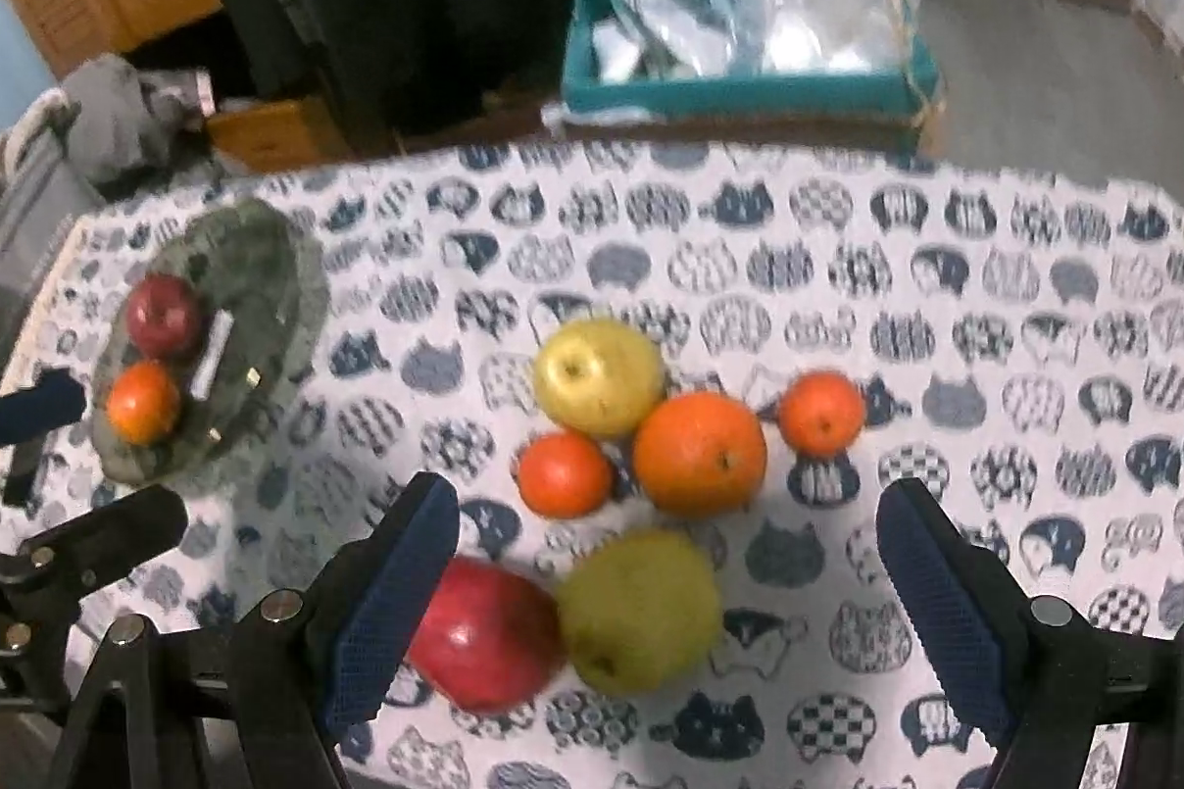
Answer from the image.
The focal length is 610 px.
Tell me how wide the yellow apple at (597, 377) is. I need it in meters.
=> 0.058 m
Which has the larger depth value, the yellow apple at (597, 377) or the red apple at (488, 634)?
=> the yellow apple
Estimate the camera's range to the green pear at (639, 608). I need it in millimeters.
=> 214 mm
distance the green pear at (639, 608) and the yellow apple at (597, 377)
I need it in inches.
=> 4.0 in
